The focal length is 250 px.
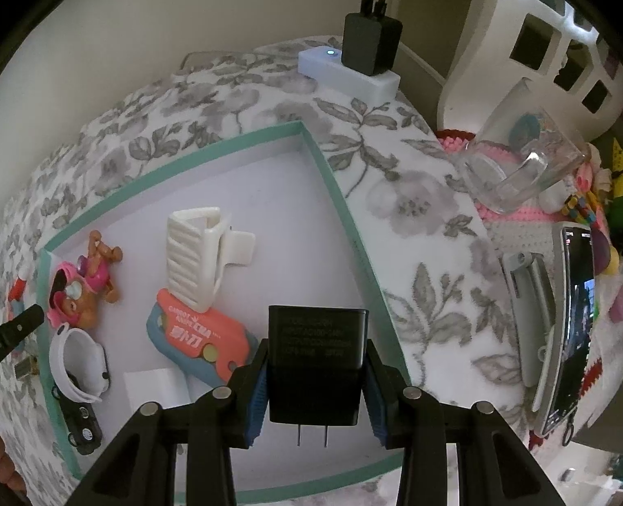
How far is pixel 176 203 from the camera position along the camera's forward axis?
0.183 m

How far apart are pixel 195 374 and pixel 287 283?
80mm

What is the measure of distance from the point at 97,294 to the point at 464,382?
0.968 feet

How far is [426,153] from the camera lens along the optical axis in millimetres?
200

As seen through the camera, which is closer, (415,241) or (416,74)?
(415,241)

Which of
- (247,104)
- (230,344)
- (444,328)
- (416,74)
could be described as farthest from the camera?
(416,74)

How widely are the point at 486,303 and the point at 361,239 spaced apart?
110mm

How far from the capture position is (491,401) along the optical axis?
4.78 inches

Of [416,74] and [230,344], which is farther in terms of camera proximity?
[416,74]

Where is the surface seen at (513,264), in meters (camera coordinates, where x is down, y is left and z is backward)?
(0.005, -0.169, -0.161)

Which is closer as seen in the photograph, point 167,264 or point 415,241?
point 167,264

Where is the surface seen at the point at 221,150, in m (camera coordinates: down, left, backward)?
(-0.081, 0.069, -0.174)

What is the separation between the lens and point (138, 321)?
5.85 inches

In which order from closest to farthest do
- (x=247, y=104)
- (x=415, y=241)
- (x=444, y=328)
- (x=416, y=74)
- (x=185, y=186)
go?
(x=444, y=328) < (x=415, y=241) < (x=185, y=186) < (x=247, y=104) < (x=416, y=74)

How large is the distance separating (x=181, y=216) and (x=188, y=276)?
31 millimetres

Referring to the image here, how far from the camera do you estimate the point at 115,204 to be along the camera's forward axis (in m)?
0.169

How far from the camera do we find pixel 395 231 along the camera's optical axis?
17.1 centimetres

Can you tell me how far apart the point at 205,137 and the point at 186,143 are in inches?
0.84

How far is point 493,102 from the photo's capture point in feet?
0.603

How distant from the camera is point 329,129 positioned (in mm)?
211

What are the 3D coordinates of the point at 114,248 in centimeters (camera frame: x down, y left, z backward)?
(-0.9, 15.9, -15.7)

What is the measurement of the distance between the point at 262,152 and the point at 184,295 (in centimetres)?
12.6

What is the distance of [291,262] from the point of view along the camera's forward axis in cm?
16.2
